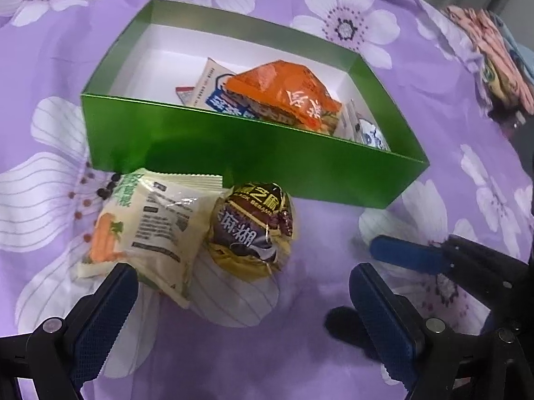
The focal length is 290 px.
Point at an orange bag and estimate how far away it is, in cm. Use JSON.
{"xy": [285, 92], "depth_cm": 21.0}
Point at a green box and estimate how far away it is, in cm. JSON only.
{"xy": [248, 156], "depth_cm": 19.2}
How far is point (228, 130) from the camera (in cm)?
17.3
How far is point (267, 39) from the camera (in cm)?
31.2
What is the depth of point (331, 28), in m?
0.480
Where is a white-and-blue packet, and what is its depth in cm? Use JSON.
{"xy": [211, 92], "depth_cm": 23.1}
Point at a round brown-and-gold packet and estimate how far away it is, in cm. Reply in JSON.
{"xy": [253, 230], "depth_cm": 15.2}
